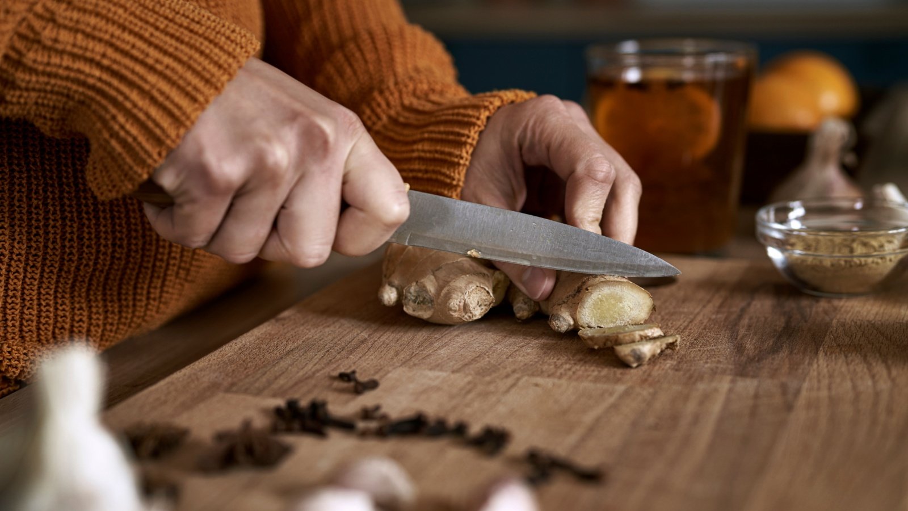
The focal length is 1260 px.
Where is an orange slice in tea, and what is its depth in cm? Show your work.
Location: (658, 122)
Edge pixels: (594, 116), (720, 126)
Span in the image = √((720 − 594)² + (126 − 116)²) = 126 px
Actual span ≈ 7.1 cm
Distance = focal length × actual span ÷ span in the image = 1260 × 7.1 ÷ 126 = 71.0 cm
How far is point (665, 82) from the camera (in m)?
0.697
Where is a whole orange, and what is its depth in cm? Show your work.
Location: (820, 80)
Edge pixels: (783, 54), (857, 105)
Span in the image = √((857 − 783)² + (105 − 54)²) = 90 px
Actual span ≈ 6.5 cm
Distance = focal length × actual span ÷ span in the image = 1260 × 6.5 ÷ 90 = 91.0 cm
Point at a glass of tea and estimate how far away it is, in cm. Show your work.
Location: (676, 132)
Edge pixels: (658, 39), (701, 252)
Span in the image = √((701 − 658)² + (252 − 39)²) = 217 px
Actual span ≈ 12.3 cm
Distance = focal length × actual span ÷ span in the image = 1260 × 12.3 ÷ 217 = 71.4 cm
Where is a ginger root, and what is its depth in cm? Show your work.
Location: (440, 285)
Edge pixels: (382, 275), (504, 296)
Span in the image = √((504 − 382)² + (296 − 275)²) = 124 px
Actual span ≈ 5.8 cm
Distance = focal length × actual span ÷ span in the image = 1260 × 5.8 ÷ 124 = 58.9 cm
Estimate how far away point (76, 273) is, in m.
0.590
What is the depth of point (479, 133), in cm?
63.1
